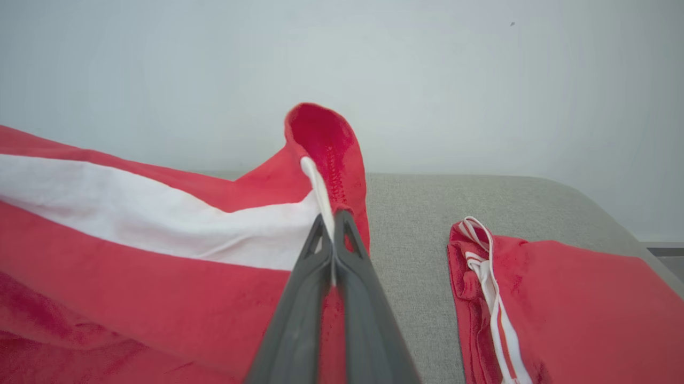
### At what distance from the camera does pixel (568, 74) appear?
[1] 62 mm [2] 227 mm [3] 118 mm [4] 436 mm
4

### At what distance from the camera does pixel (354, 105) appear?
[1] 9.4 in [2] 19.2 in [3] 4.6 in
2

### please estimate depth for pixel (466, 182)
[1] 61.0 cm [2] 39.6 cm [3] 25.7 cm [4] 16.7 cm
2

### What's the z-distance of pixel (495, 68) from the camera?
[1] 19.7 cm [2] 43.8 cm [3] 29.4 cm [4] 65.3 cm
2

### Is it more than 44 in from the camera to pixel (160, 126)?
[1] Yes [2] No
2

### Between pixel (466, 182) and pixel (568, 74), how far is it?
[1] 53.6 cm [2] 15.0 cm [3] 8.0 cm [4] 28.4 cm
4

